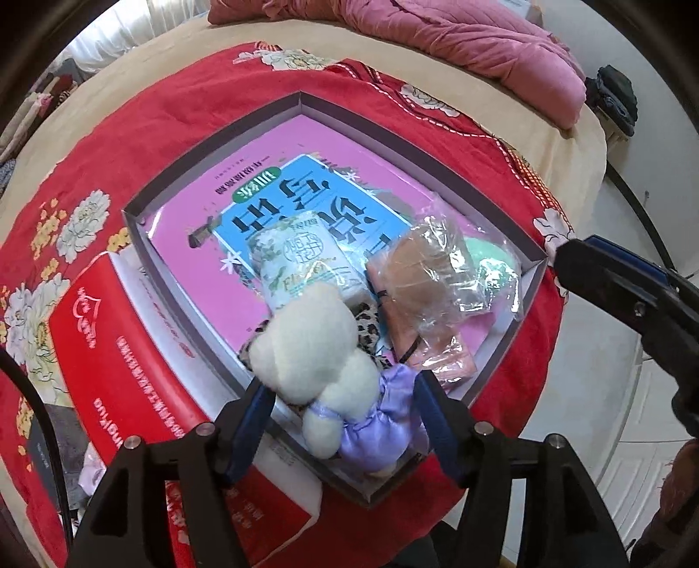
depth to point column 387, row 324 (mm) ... 173
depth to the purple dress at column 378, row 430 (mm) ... 109
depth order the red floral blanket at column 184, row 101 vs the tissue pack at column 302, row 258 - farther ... red floral blanket
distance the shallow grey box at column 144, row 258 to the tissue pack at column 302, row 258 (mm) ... 129
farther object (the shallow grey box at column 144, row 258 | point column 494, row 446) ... shallow grey box at column 144, row 258
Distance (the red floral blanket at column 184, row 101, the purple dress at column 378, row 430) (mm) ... 460
